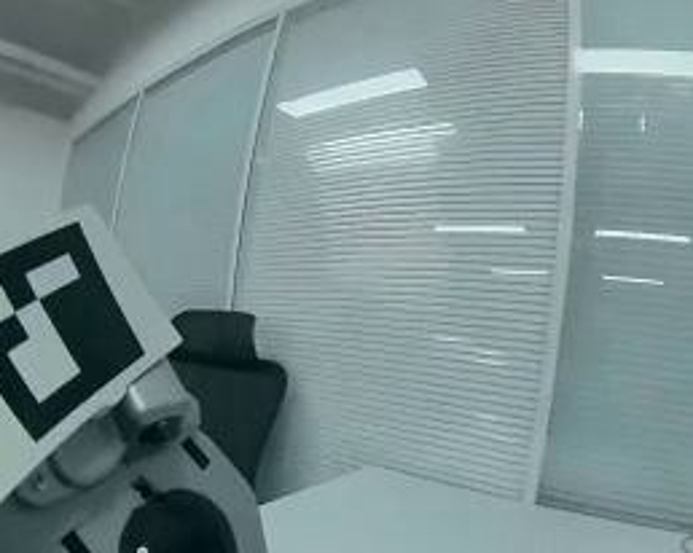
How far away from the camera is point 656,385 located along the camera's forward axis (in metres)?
0.678

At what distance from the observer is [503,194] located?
968mm

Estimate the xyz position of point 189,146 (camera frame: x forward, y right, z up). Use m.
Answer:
(1.800, -0.678, 0.575)

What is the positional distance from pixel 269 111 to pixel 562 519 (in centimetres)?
157.6

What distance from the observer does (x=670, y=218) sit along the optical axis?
73.9 cm

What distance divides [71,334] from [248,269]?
4.361 ft

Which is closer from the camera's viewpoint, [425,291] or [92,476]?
[92,476]

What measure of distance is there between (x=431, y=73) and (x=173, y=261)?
1202 millimetres

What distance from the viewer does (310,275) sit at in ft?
4.143

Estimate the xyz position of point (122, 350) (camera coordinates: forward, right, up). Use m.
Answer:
(0.133, -0.077, -0.022)

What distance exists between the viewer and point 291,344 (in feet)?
4.121

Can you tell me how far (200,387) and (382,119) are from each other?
963 millimetres

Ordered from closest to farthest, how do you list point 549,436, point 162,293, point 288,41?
point 549,436, point 288,41, point 162,293

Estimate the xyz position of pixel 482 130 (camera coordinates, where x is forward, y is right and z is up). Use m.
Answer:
(1.039, 0.338, 0.395)

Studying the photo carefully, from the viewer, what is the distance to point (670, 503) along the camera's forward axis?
1.943 feet

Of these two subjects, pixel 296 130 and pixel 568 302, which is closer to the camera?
pixel 568 302

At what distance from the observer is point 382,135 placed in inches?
47.80

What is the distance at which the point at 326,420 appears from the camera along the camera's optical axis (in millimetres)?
1133

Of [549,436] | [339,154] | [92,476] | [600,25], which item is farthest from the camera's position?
[339,154]

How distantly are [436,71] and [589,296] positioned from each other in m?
0.779

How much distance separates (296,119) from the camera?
1.436 metres

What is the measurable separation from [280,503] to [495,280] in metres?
0.691

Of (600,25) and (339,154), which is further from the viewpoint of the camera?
(339,154)
